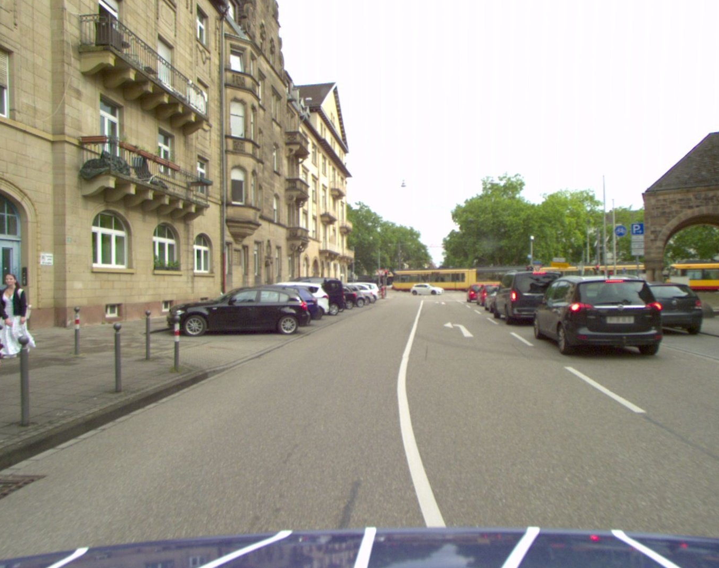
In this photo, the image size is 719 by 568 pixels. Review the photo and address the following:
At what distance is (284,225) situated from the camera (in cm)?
3516

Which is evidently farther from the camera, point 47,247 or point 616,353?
point 47,247

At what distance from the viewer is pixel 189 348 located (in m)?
11.9

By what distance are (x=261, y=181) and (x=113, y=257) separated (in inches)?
616

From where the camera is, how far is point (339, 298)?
23410 millimetres

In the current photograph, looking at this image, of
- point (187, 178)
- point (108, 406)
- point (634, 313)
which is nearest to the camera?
point (108, 406)

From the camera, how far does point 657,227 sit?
2872 cm

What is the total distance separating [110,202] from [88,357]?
278 inches

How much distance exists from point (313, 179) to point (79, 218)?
31.2 m

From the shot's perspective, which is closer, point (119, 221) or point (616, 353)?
point (616, 353)

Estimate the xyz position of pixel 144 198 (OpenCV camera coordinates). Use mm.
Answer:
(-7191, -2859, 16341)

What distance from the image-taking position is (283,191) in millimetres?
35253

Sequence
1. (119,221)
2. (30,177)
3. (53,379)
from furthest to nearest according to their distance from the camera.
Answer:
1. (119,221)
2. (30,177)
3. (53,379)

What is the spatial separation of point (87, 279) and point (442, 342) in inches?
423

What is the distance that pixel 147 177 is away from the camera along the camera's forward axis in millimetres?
16471

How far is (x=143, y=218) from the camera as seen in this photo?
692 inches

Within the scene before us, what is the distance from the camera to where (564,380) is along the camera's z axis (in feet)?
26.1

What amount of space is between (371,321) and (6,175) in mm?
13305

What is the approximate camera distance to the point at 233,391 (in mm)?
7890

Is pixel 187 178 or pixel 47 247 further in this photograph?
pixel 187 178

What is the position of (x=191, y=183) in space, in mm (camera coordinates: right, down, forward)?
(-7285, -4343, 21145)

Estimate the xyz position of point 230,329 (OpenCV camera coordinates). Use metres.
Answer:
(-3.73, 1.32, 14.00)

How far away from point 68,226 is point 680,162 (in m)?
32.8
